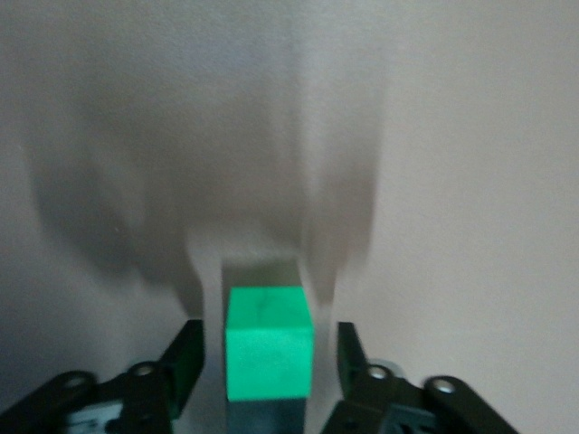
(1) Vertically, in the tool's frame, how far is it from the tool tip's line to the green cube at 270,325?
Solution: Target offset 2.5 cm up.
